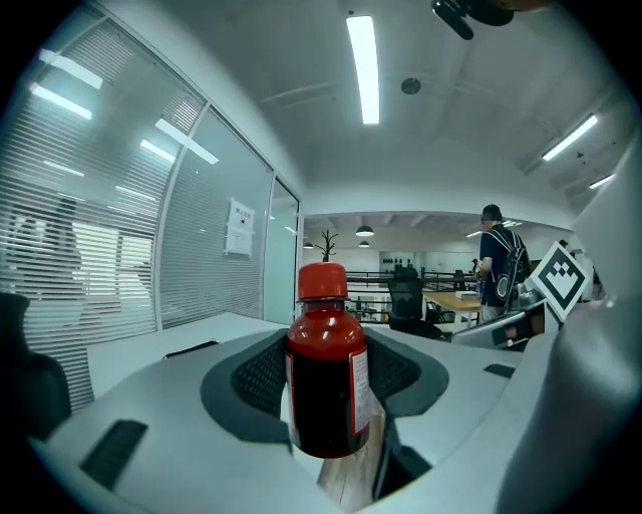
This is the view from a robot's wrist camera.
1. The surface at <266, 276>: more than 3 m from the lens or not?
No
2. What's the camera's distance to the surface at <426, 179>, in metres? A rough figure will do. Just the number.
2.2
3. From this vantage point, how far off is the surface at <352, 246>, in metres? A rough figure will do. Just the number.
4.2
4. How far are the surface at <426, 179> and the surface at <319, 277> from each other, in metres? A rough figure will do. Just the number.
3.1
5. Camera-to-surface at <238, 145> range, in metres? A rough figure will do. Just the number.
1.1
